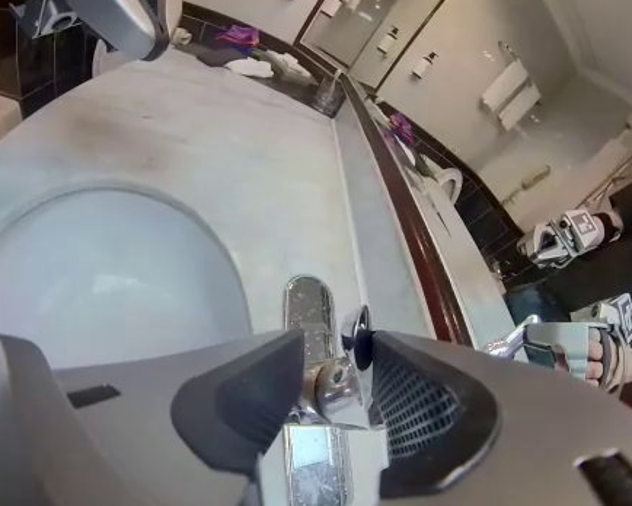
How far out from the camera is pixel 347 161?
1.588 feet

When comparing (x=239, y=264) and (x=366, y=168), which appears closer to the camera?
(x=239, y=264)

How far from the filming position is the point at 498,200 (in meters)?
1.249

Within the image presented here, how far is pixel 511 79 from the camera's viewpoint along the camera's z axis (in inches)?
29.83

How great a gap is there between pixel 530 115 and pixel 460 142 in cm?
57.6

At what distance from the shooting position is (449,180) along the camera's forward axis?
122.7cm

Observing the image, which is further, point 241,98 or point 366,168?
point 241,98

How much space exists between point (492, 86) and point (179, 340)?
5.565 feet

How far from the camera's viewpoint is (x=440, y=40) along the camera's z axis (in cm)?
73.3

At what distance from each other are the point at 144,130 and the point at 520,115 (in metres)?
1.865

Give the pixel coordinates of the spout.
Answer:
(318, 471)

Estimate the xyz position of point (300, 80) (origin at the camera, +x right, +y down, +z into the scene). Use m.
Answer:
(-0.076, -0.691, 0.733)

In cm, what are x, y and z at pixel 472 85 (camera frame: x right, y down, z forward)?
(93.1, -97.8, 88.8)

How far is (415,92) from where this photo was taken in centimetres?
100.0

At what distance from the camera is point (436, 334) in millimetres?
197

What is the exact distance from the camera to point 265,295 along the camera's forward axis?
0.837ft

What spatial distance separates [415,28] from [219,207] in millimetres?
1341

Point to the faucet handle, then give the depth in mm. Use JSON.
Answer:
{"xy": [340, 384], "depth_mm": 142}
